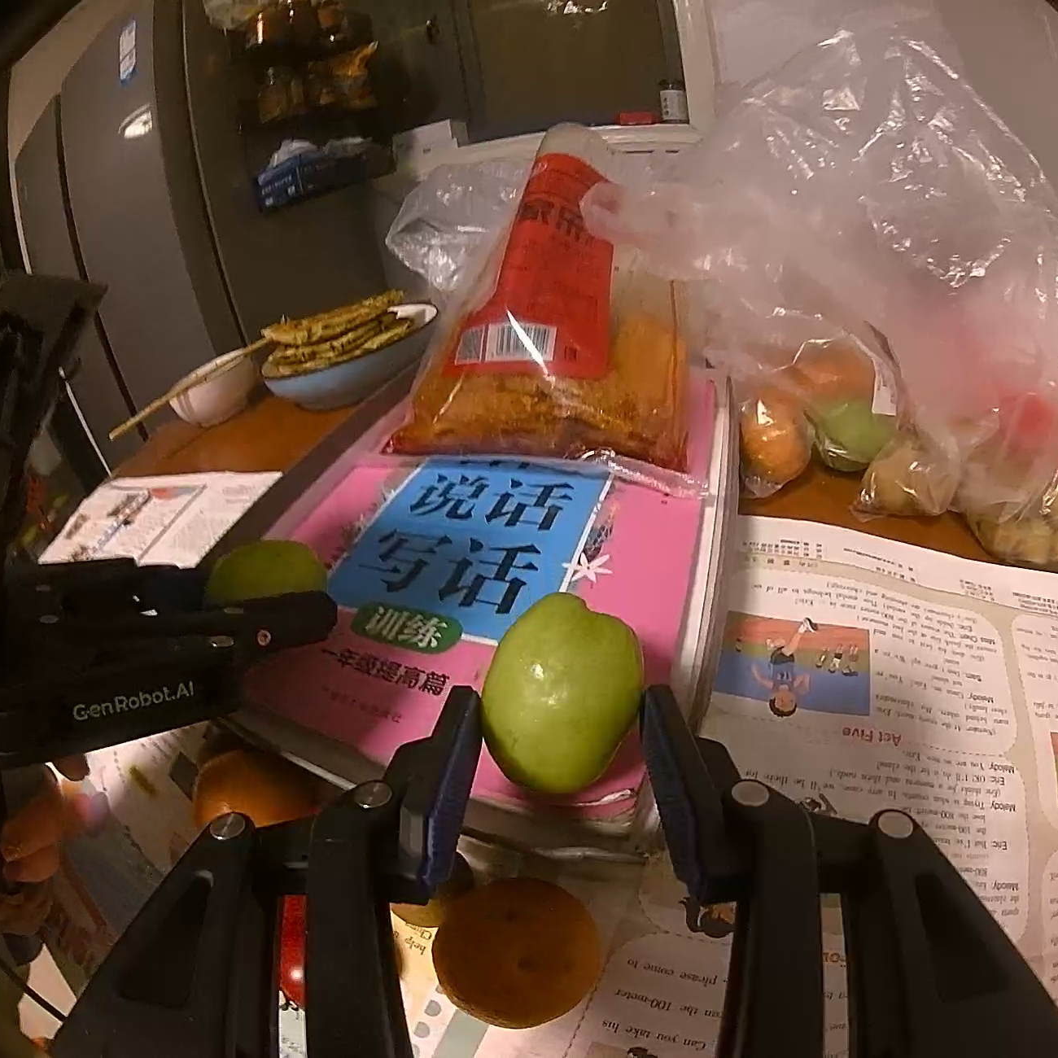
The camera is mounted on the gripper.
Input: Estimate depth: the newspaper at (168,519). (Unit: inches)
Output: 12in
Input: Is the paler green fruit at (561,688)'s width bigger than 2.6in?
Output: no
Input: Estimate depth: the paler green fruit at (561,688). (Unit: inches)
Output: 4in
